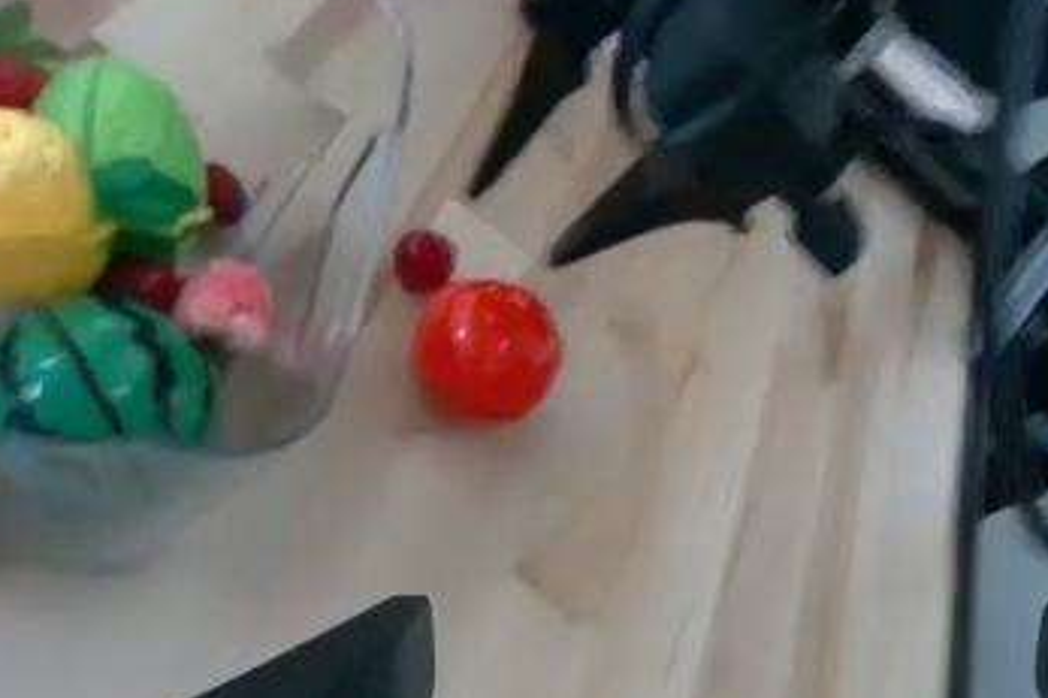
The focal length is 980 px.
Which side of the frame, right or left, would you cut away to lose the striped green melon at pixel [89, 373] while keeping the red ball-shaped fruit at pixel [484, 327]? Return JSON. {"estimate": "left"}
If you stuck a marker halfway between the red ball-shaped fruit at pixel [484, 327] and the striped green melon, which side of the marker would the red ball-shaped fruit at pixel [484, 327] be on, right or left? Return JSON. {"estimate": "right"}
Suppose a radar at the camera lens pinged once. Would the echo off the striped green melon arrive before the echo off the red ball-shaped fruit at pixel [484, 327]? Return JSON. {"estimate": "yes"}
